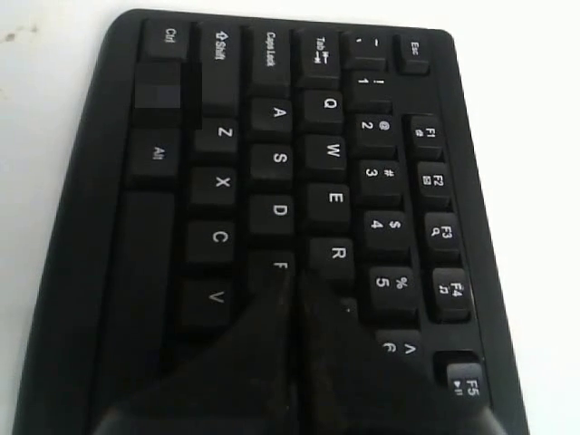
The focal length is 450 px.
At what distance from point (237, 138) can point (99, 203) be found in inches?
1.97

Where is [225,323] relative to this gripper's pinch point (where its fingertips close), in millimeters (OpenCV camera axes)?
(-20, 3, 11)

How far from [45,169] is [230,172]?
69 mm

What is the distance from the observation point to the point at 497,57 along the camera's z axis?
0.698 ft

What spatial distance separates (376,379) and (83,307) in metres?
0.099

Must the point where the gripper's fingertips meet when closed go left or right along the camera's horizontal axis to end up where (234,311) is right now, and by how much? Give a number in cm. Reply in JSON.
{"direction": "left", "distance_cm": 1.8}

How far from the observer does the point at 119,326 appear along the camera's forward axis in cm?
12.9

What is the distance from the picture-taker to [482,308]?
0.474 feet

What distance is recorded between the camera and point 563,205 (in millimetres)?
186

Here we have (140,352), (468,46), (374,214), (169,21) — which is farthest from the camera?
(468,46)

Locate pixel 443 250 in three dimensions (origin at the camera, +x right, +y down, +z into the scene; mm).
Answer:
(51, 17, 148)

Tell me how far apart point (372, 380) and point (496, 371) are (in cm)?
9.3

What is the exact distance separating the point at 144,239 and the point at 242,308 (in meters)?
0.037

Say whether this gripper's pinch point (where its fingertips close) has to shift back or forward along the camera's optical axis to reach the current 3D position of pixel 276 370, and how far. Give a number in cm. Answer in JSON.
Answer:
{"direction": "back", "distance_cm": 5.2}

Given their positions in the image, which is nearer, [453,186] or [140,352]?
[140,352]

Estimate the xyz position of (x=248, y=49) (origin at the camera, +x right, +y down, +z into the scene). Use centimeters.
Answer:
(-1.6, -5.7, 17.1)

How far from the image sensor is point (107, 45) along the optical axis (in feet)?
0.558

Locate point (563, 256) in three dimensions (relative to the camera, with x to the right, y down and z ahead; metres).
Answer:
(0.108, 0.023, 0.177)

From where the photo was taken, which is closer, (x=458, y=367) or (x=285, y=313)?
(x=285, y=313)

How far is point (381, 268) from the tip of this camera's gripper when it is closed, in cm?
3.7

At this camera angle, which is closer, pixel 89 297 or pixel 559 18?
pixel 89 297

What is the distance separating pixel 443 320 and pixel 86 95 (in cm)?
14.7

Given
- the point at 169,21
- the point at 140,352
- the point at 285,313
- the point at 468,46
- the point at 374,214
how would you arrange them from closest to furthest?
1. the point at 285,313
2. the point at 140,352
3. the point at 374,214
4. the point at 169,21
5. the point at 468,46

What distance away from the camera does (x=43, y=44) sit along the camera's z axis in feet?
0.594

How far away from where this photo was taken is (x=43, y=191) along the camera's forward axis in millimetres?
159

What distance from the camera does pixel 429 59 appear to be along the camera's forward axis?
17.9cm

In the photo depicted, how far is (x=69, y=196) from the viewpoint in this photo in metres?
0.147
